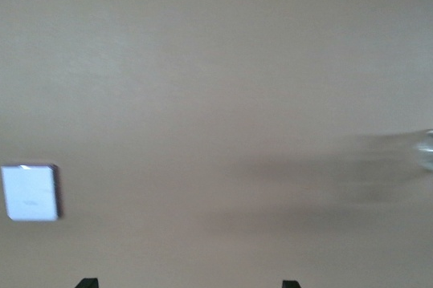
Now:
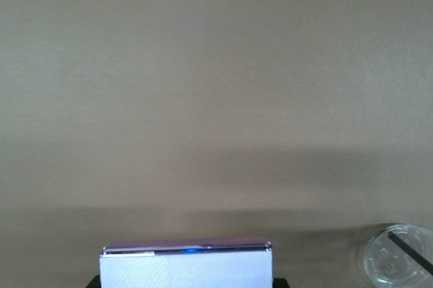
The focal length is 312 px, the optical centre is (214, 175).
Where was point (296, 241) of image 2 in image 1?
[380, 139]
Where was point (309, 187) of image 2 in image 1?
[387, 106]
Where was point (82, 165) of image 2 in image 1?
[259, 101]
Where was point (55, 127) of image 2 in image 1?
[245, 81]
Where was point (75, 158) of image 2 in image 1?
[256, 97]
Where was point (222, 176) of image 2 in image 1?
[336, 103]
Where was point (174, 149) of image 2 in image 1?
[310, 89]
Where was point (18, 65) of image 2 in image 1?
[227, 48]
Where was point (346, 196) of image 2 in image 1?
[409, 111]
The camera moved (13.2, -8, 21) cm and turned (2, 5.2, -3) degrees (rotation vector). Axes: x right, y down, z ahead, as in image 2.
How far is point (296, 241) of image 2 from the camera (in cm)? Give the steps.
In image 1: (380, 139)
Lens distortion: small
Without the rotation = (380, 139) rotated by (-2, -5.2, 3) degrees = (346, 159)
Disparity in y = 159 - 241 = -82 px
Pixels from centre = 159 - 175 = -16 px
Depth = (focal length × move down - pixels from centre × move ahead) / disparity = (312 × (-8) - (-16) × 21) / (-82) = (-2496 - (-336)) / (-82) = -2160 / (-82) = 26.3 cm
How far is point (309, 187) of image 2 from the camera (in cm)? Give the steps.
In image 1: (387, 106)
Lens distortion: small
Without the rotation = (387, 106) rotated by (-2, -5.2, 3) degrees = (354, 128)
Disparity in y = 128 - 187 = -59 px
Pixels from centre = 128 - 175 = -47 px
Depth = (focal length × move down - pixels from centre × move ahead) / disparity = (312 × (-8) - (-47) × 21) / (-59) = (-2496 - (-987)) / (-59) = -1509 / (-59) = 25.6 cm
